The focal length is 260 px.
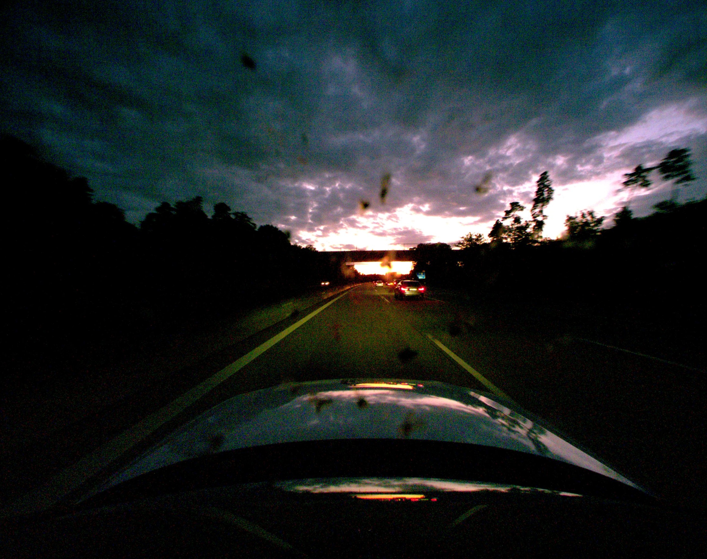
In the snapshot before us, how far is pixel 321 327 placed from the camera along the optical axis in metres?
8.33

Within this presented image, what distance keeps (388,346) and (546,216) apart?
9321cm

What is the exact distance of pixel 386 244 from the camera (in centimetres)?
4383

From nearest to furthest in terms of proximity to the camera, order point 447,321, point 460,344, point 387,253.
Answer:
point 460,344 < point 447,321 < point 387,253

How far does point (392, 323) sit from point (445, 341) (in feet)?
9.41

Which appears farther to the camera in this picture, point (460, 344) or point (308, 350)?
point (460, 344)

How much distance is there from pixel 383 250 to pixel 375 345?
38400mm

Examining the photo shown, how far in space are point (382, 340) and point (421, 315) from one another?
493 cm

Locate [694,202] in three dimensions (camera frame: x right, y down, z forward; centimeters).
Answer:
(4866, -1071, 3834)

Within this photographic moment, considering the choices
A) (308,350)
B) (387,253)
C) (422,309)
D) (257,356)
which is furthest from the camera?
(387,253)

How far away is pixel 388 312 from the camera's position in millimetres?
12203

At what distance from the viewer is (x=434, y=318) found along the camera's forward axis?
1005 cm

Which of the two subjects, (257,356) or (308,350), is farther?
(308,350)

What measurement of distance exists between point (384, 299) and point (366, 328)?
464 inches

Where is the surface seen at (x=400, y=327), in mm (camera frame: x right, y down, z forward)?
(1296, 1512, 8104)

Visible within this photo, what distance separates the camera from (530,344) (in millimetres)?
5929

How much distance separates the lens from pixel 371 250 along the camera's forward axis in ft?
144

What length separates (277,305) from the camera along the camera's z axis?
10.3 meters

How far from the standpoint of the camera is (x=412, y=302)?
17281mm

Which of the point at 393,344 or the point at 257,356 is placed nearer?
the point at 257,356

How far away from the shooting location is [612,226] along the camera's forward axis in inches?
2388

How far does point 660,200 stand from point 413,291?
55057 millimetres

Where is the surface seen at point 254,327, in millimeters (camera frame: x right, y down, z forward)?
(-3028, 1427, 7668)
